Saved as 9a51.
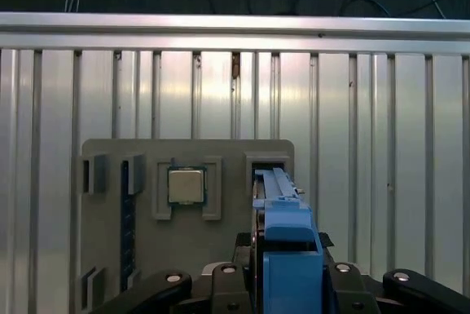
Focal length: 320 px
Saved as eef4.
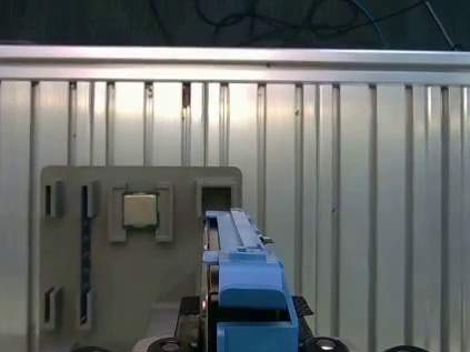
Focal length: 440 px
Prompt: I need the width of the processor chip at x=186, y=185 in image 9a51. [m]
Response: about 0.033 m

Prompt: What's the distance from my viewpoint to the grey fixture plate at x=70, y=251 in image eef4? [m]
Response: about 0.449 m

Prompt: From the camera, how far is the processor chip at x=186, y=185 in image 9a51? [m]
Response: about 0.302 m

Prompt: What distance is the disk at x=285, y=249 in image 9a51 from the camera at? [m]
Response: about 0.122 m

